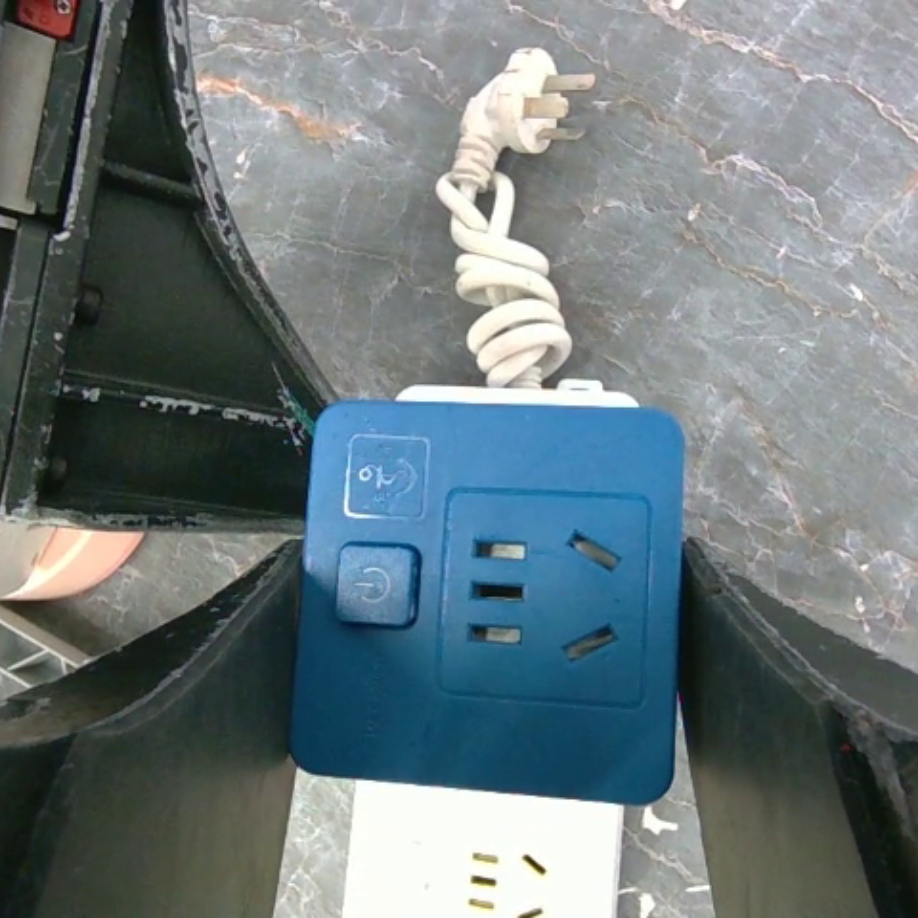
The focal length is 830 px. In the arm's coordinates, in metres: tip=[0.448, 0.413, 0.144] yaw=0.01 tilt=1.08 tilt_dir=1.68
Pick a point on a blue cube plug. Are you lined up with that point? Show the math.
Blue cube plug: at (492, 524)
Spot straight below the gripper: (493, 554)
Gap right in the image ≈ 0.004 m
Gap up in the image ≈ 0.002 m
Image right, in the arm's axes = (cos(yaw), sin(yaw)) = (cos(0.01), sin(0.01)) = (1.000, 0.010)
Image up, in the arm's axes = (-sin(yaw), cos(yaw)) = (-0.010, 1.000)
Move = gap right × image right + gap up × image up = 0.004 × (1.000, 0.010) + 0.002 × (-0.010, 1.000) = (0.004, 0.002) m
Target = tip + move = (0.448, 0.413) + (0.004, 0.002) = (0.452, 0.415) m
Length of the move = √(0.004² + 0.002²) = 0.004 m
Lined up (within 0.02 m)? 0.004 < 0.02, so yes
